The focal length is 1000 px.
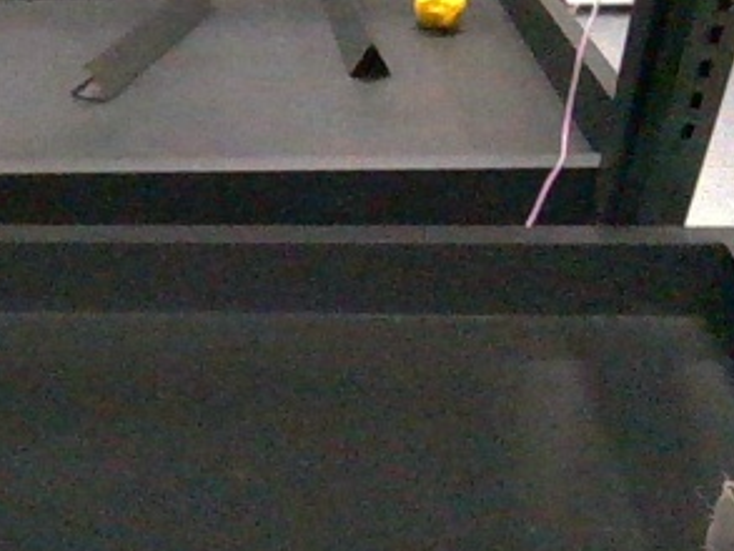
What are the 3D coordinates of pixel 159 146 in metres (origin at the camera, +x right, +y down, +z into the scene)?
(-0.221, -0.137, 1.044)

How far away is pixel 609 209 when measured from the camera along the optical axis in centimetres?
88.2

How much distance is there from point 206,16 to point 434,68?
35.6 cm

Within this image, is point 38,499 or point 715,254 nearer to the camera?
point 38,499

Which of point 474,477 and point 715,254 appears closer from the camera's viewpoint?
point 474,477

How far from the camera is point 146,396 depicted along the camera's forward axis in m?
0.724

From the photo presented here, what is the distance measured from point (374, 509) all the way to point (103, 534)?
17.5 centimetres

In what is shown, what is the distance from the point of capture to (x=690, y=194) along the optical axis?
84.5 cm

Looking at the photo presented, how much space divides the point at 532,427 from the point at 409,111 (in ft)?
1.650

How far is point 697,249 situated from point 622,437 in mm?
180

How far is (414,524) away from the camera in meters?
0.644

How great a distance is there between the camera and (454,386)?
763 millimetres

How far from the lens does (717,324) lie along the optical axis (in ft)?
2.710

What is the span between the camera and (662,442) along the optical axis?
2.397ft

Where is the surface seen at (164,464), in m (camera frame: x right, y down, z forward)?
(-0.138, 0.129, 0.666)

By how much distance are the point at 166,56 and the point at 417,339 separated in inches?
24.88

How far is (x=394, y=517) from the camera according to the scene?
64.9cm

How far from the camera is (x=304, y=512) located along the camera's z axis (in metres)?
0.644

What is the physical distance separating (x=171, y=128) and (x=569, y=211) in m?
0.436

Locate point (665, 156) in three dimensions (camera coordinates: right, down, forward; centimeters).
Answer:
(22.8, -9.2, 81.8)
